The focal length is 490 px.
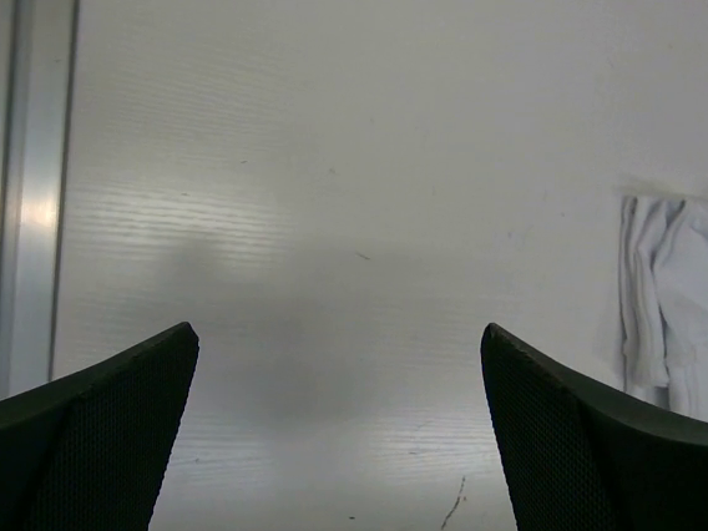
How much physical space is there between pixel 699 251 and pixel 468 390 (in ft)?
0.798

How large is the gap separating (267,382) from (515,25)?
0.305 meters

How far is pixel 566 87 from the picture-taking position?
0.370 metres

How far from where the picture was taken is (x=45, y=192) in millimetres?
267

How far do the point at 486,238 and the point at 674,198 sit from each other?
185 mm

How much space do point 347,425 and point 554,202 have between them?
224mm

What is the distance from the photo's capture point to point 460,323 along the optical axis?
1.142ft

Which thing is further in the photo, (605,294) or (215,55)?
(605,294)

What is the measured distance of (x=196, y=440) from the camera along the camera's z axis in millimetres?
295

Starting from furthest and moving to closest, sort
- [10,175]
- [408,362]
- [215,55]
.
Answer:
[408,362], [215,55], [10,175]

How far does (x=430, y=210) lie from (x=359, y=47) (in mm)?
116

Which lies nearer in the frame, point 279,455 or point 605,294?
point 279,455

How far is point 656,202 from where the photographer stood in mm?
398

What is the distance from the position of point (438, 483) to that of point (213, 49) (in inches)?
12.74

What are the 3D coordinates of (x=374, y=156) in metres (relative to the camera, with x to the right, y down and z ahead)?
(0.014, -0.072, 0.325)

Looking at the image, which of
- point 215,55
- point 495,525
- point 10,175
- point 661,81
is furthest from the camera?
point 661,81

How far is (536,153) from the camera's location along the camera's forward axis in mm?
363

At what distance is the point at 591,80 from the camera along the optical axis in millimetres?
377

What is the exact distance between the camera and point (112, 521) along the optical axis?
97 mm

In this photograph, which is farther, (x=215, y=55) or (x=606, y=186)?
(x=606, y=186)

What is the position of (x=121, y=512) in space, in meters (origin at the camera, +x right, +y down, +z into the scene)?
(-0.048, 0.052, 0.100)

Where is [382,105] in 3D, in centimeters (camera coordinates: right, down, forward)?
(1.9, -10.6, 32.5)

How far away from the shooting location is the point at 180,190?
0.289 meters
